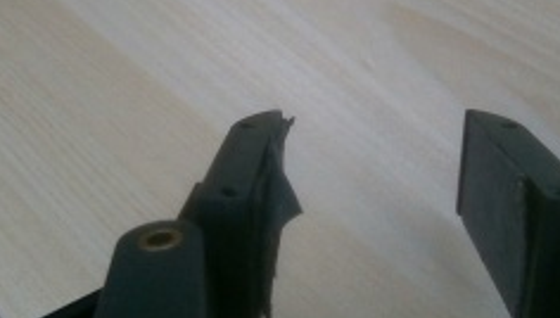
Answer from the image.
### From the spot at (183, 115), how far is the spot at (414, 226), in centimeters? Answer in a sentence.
I'd say 8 cm.

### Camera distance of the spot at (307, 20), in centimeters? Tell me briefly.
16 cm from the camera.

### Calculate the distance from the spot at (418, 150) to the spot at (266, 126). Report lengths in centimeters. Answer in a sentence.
I'd say 6 cm.

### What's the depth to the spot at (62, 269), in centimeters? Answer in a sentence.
That's 16 cm.

